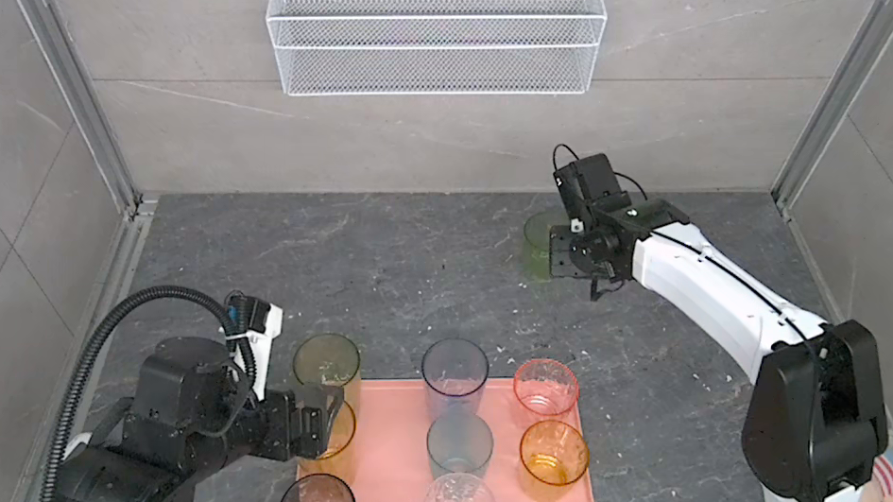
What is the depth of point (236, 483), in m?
0.90
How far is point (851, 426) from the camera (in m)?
0.54
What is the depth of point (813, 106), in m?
1.13
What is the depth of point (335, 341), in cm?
85.6
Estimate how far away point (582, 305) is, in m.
1.09
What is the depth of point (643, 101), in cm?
112.5
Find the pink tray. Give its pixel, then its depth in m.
(503, 491), 0.910 m
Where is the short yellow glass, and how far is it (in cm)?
(554, 456), 90.8 cm
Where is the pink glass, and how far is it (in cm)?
(547, 389), 95.7 cm
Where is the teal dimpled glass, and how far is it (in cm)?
(459, 443), 89.7 cm
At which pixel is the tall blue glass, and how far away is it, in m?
(455, 369), 0.880 m
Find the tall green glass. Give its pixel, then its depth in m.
(334, 359), 0.884 m
